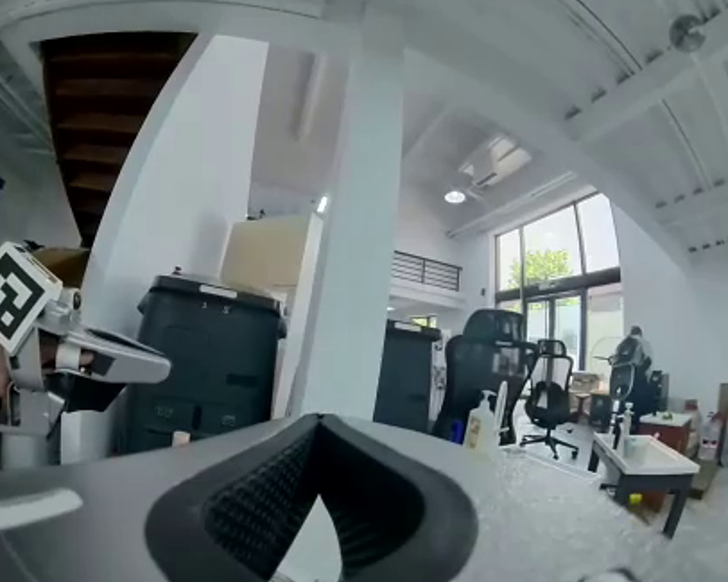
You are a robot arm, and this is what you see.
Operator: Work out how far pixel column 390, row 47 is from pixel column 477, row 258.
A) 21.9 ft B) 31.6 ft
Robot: A
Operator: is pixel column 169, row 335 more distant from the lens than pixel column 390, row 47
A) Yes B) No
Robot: B
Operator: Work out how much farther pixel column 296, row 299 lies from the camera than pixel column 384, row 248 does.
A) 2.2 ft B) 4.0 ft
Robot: B
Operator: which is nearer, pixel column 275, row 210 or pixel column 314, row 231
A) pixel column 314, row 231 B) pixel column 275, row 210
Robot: A
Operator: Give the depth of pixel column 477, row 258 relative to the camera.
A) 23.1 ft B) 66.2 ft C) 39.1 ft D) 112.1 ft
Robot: A
